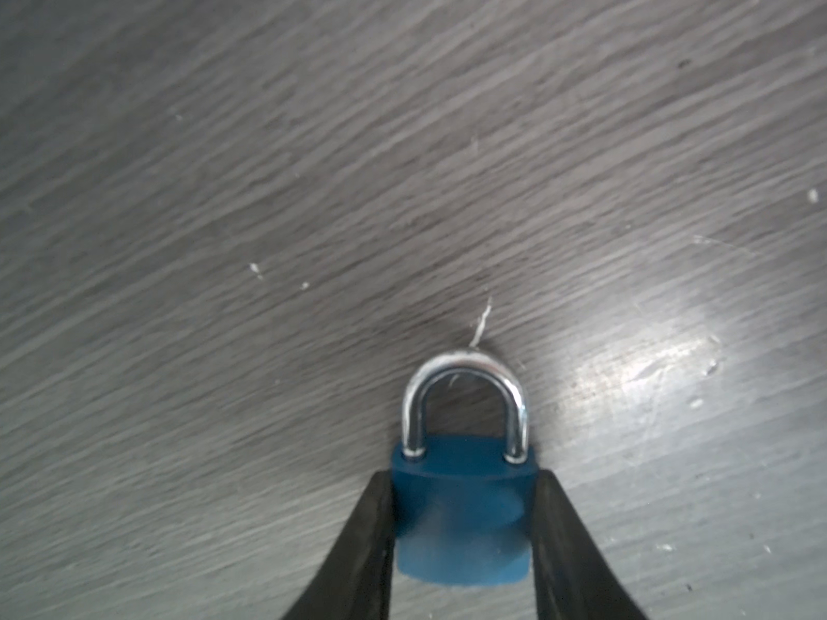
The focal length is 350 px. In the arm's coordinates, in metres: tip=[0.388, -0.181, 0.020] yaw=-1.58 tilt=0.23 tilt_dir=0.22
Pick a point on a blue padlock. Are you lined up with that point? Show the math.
Blue padlock: at (463, 479)
Spot straight below the gripper: (457, 496)
Error right in the picture ≈ 0.002 m
Error up in the picture ≈ 0.013 m
Picture right, in the arm's axes = (cos(yaw), sin(yaw)) = (cos(-1.58), sin(-1.58)) = (-0.009, -1.000)
Picture up, in the arm's axes = (-sin(yaw), cos(yaw)) = (1.000, -0.009)
Move = error right * picture right + error up * picture up = 0.002 * (-0.009, -1.000) + 0.013 * (1.000, -0.009) = (0.013, -0.002) m
New position = tip + move = (0.388, -0.181) + (0.013, -0.002) = (0.401, -0.183) m
Length of the move = sqrt(0.013^2 + (-0.002)^2) = 0.013 m
Lined up (within 0.02 m)? 0.013 < 0.02, so yes
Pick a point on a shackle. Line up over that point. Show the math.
Shackle: at (463, 360)
Spot straight below the gripper: (457, 496)
Error right in the picture ≈ 0.002 m
Error up in the picture ≈ 0.037 m
Picture right, in the arm's axes = (cos(yaw), sin(yaw)) = (cos(-1.58), sin(-1.58)) = (-0.009, -1.000)
Picture up, in the arm's axes = (-sin(yaw), cos(yaw)) = (1.000, -0.009)
Move = error right * picture right + error up * picture up = 0.002 * (-0.009, -1.000) + 0.037 * (1.000, -0.009) = (0.037, -0.002) m
New position = tip + move = (0.388, -0.181) + (0.037, -0.002) = (0.425, -0.183) m
Length of the move = sqrt(0.037^2 + (-0.002)^2) = 0.037 m
Lined up before moving (within 0.02 m)? 0.037 >= 0.02, so no
